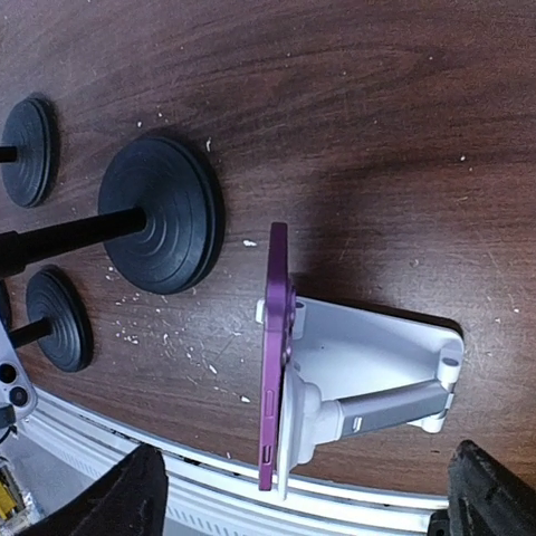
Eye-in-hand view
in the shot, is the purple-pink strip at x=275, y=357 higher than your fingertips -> yes
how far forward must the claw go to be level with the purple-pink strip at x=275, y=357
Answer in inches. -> 1.9 in
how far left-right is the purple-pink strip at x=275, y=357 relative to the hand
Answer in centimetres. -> left: 1.1 cm
